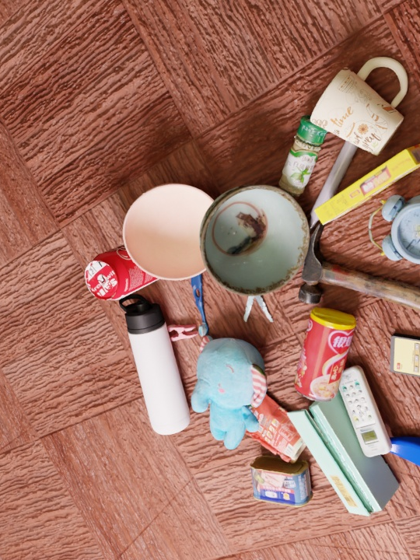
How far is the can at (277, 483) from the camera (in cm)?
116.3
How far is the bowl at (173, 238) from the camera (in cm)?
108.4
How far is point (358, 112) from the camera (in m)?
0.872
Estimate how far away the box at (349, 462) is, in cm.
108.7
